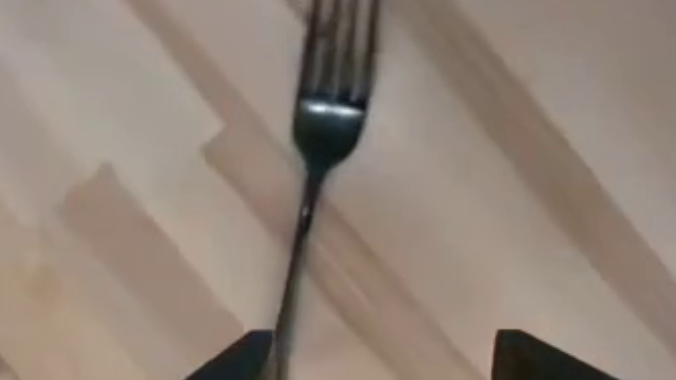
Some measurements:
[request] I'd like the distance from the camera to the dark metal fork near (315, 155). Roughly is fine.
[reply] 231 mm
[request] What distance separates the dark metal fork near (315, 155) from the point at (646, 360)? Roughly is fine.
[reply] 132 mm
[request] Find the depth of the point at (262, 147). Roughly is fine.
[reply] 236 mm
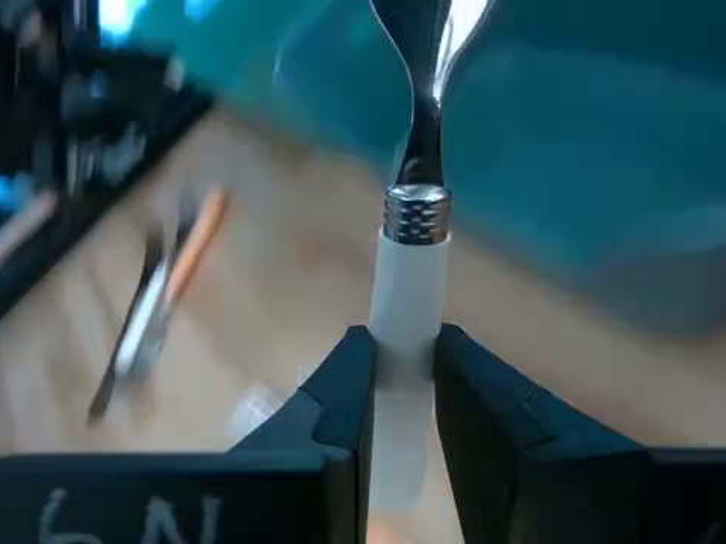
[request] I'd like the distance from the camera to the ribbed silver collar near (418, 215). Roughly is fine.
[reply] 87 mm
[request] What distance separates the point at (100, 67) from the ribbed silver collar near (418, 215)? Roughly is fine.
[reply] 375 mm
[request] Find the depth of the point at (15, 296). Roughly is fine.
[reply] 537 mm
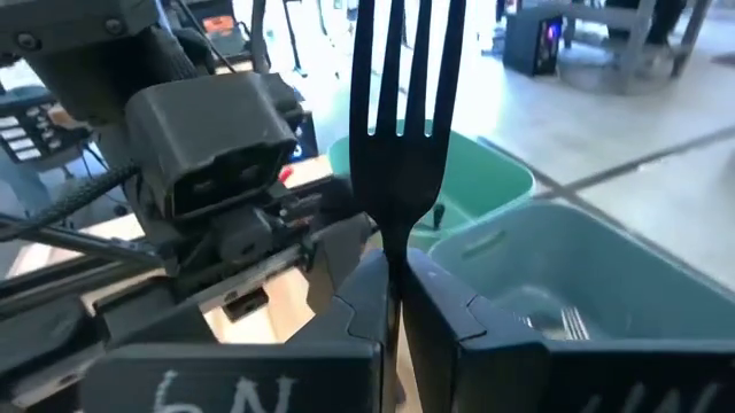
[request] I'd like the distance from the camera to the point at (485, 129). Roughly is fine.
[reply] 2590 mm
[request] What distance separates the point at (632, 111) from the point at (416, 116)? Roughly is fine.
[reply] 3057 mm
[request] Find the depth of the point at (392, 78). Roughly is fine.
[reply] 92 mm
